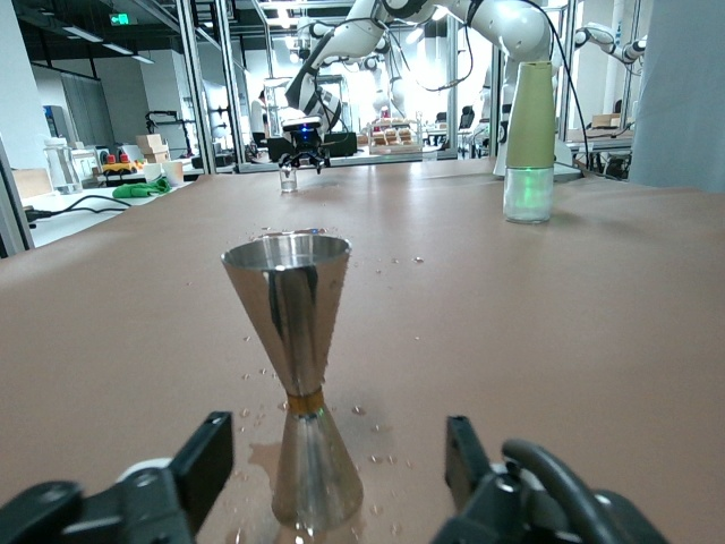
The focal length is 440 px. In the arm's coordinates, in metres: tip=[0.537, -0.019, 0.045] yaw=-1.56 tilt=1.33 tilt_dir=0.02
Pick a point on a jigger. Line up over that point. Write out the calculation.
Jigger: pixel (286, 277)
Where the gripper would land: (350, 536)
Error right in the picture ≈ -0.011 m
Error up in the picture ≈ 0.003 m
Picture right, in the arm's axes = (cos(yaw), sin(yaw)) = (cos(-1.56), sin(-1.56)) = (0.011, -1.000)
Picture up, in the arm's axes = (-sin(yaw), cos(yaw)) = (1.000, 0.011)
Move = error right · picture right + error up · picture up = -0.011 · (0.011, -1.000) + 0.003 · (1.000, 0.011) = (0.003, 0.011) m
New position = tip + move = (0.537, -0.019) + (0.003, 0.011) = (0.540, -0.008) m
Length of the move = √(0.003² + 0.011²) = 0.011 m
Lined up already (within 0.02 m)? 0.011 < 0.02, so yes
